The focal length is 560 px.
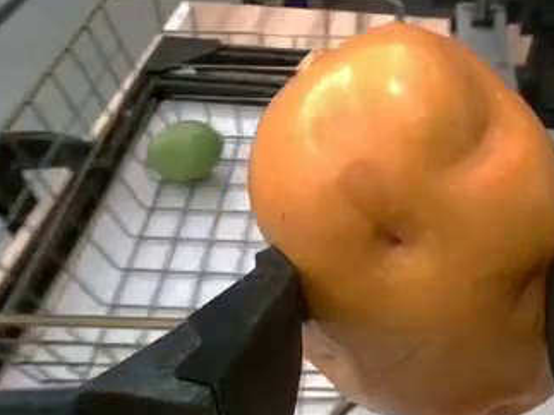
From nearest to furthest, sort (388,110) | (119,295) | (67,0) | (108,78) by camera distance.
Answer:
(388,110) < (119,295) < (108,78) < (67,0)

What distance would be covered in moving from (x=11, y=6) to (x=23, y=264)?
2.368 metres

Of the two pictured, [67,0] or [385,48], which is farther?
[67,0]

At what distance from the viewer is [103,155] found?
459mm

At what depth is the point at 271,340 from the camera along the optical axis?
3.18 inches

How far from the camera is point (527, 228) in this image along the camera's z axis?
90mm

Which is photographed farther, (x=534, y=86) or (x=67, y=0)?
(x=67, y=0)

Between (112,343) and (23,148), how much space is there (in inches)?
6.90

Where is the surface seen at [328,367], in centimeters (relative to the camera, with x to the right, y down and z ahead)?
(1.1, 3.3, 11.6)

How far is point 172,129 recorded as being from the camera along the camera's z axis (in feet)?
1.440

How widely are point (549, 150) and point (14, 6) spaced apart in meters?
2.690

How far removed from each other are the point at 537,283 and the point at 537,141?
0.086 ft

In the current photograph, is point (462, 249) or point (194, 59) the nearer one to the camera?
point (462, 249)

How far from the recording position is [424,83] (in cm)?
8.8

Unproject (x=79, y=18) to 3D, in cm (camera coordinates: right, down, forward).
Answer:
(-76.3, -75.0, 231.3)

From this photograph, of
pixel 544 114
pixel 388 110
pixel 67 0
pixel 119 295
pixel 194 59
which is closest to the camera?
pixel 388 110

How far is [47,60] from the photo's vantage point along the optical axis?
2120mm

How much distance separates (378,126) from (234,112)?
42.7cm

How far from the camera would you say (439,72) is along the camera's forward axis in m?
0.089

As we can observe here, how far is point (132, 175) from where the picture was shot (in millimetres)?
462

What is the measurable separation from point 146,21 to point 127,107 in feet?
6.219

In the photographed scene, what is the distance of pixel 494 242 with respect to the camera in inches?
3.51

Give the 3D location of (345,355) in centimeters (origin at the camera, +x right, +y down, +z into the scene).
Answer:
(1.3, 2.8, 10.7)
